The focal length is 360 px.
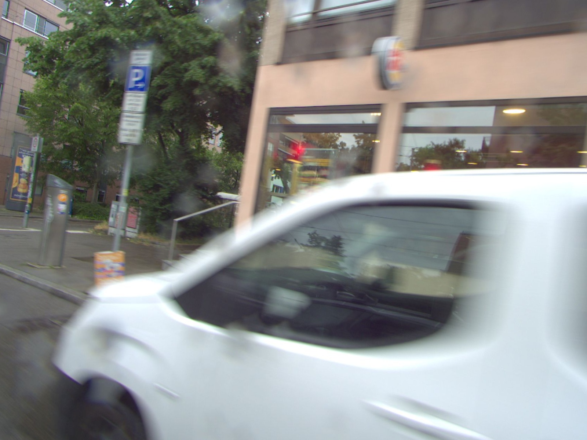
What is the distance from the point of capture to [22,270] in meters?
6.99

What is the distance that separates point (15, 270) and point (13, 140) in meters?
30.0

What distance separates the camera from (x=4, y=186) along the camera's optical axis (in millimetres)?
30153

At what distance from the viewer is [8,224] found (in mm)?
16358

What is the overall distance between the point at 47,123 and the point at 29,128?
340 centimetres

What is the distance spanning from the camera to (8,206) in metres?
24.8

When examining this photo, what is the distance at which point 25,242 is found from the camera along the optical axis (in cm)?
1095

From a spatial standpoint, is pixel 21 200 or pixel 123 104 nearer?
pixel 123 104

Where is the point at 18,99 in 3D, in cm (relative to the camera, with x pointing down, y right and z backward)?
(-924, -2181, -3037)

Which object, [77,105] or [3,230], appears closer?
[3,230]

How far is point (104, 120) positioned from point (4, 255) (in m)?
19.8

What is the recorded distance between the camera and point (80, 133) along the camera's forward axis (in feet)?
82.4

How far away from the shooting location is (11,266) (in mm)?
7197

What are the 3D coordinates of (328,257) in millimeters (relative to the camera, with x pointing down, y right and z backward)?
(227, 224, -2214)

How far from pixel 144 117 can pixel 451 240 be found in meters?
5.93

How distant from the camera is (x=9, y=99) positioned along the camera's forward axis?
98.1 feet

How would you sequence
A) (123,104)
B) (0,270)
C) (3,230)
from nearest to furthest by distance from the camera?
(123,104) < (0,270) < (3,230)

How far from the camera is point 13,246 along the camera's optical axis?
9.86m

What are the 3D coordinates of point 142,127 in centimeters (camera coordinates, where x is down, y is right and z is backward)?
(-143, -239, -598)

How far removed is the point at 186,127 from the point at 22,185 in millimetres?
18145

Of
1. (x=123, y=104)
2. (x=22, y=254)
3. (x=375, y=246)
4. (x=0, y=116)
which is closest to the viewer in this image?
(x=375, y=246)

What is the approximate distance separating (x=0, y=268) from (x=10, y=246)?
10.9 feet

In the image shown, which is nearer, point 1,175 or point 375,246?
point 375,246
